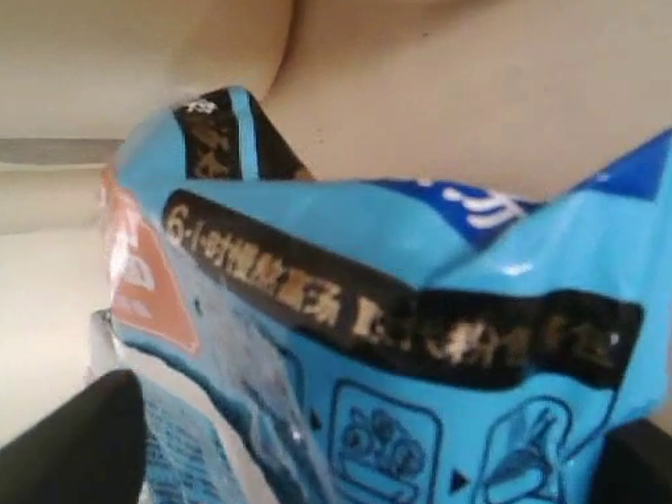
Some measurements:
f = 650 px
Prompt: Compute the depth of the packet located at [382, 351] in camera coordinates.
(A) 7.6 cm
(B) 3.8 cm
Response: A

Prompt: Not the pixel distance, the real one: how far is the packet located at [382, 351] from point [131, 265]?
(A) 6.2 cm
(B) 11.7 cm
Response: A

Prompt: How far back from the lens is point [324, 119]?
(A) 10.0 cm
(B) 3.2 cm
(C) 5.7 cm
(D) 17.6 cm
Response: D

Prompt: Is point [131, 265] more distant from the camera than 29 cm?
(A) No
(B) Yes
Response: A

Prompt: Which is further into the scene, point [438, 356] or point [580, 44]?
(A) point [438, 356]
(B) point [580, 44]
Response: B

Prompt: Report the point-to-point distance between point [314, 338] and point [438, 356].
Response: 1.6 cm.

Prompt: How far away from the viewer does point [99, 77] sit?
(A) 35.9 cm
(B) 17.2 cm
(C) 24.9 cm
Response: B

